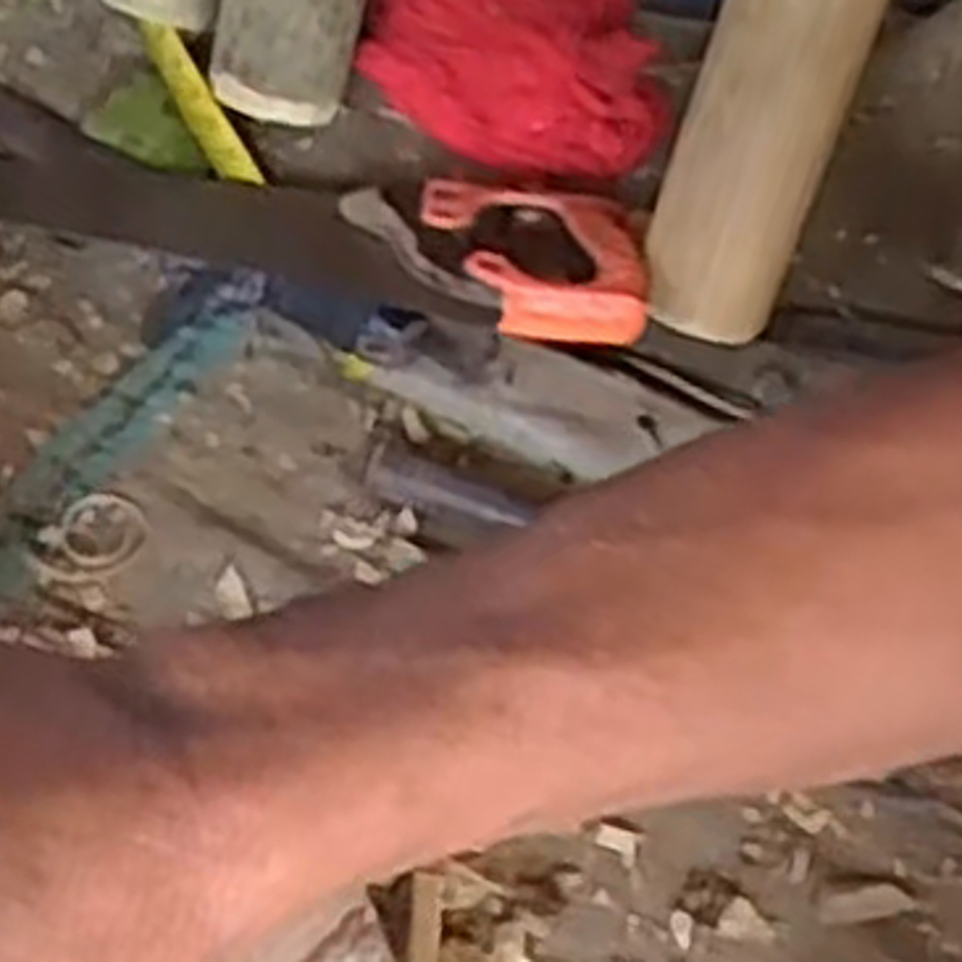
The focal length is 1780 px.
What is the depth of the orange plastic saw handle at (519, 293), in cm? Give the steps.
Edges: (418, 218), (637, 243)
Physical size ~ 11.0 cm
Apparent size = sqrt((637 - 418)**2 + (243 - 218)**2) = 220 px
Distance from the camera = focal length * physical size / apparent size = 1780 * 11.0 / 220 = 89.0 cm
